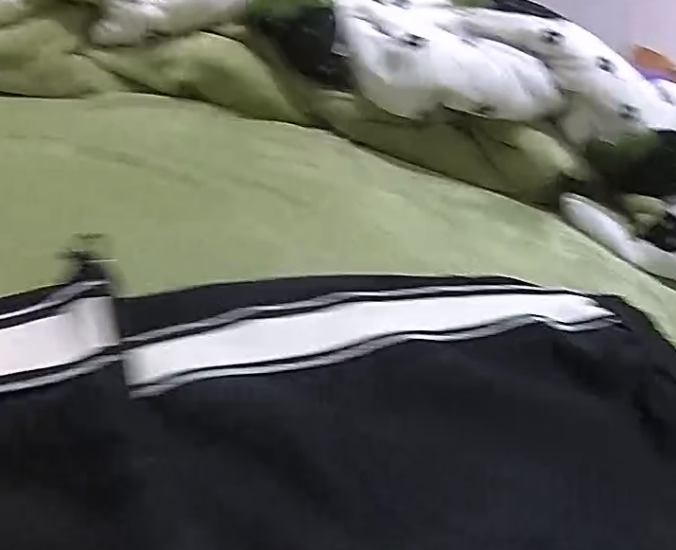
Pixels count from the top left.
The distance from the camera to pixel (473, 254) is 57.7 cm.
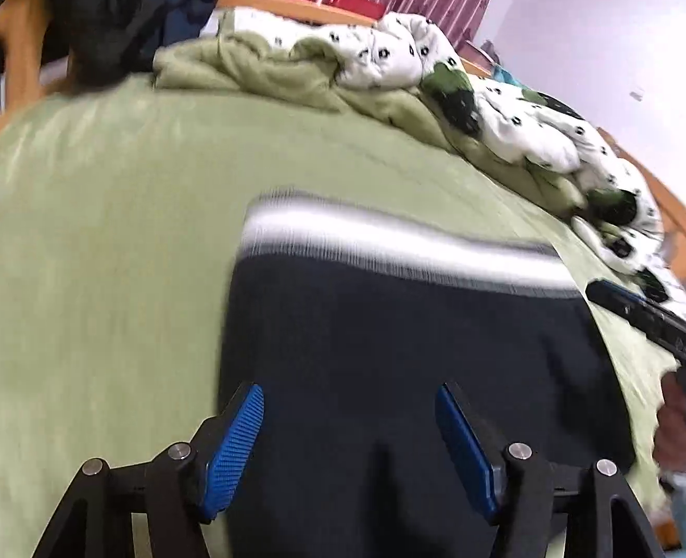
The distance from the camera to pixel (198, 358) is 17.8 cm.
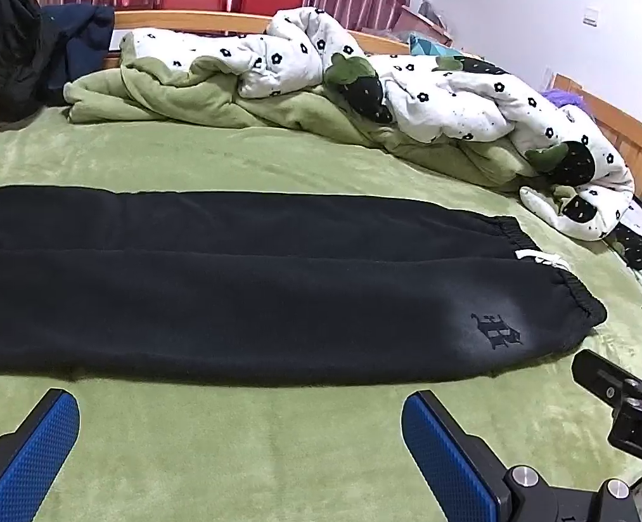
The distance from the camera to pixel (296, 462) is 26.0 cm.
